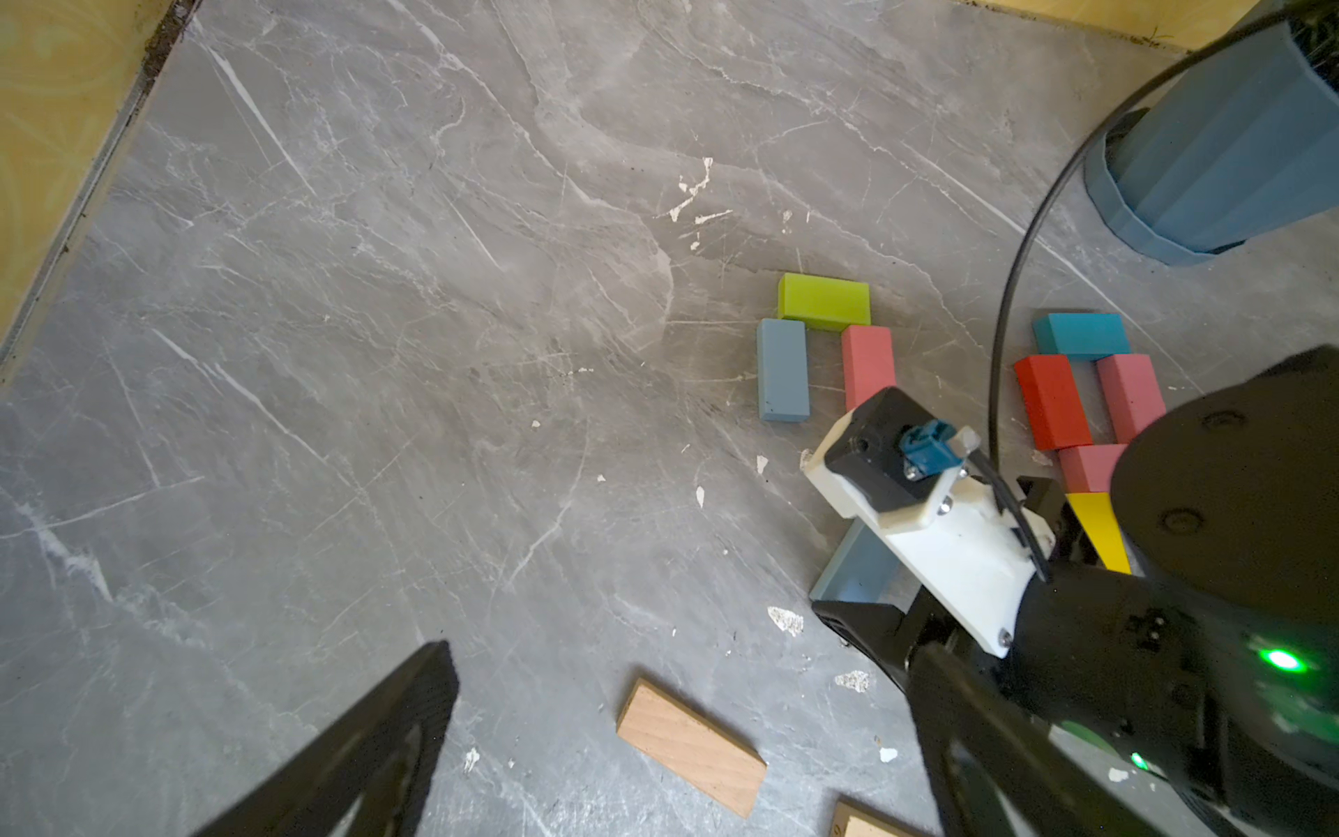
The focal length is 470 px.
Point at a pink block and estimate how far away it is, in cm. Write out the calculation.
Location: (869, 361)
Edges: (843, 368), (894, 365)
Size in pixels = sqrt((894 - 843)^2 + (368 - 365)^2) = 51 px
Physical size ≈ 3.4 cm
Distance from the camera = focal length * physical size / size in pixels = 470 * 3.4 / 51 = 31.3 cm
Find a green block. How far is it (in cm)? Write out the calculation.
Location: (826, 301)
Edges: (778, 298), (871, 309)
Size in pixels = sqrt((871 - 778)^2 + (309 - 298)^2) = 94 px
Physical size ≈ 6.4 cm
Distance from the camera = focal length * physical size / size in pixels = 470 * 6.4 / 94 = 32.0 cm
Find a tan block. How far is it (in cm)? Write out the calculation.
Location: (691, 746)
Edges: (624, 700), (759, 788)
Size in pixels = sqrt((759 - 624)^2 + (788 - 700)^2) = 161 px
Physical size ≈ 7.9 cm
Distance from the camera = focal length * physical size / size in pixels = 470 * 7.9 / 161 = 23.1 cm
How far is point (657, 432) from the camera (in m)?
0.290
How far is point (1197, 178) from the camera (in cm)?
30.7
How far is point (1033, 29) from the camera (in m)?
0.439
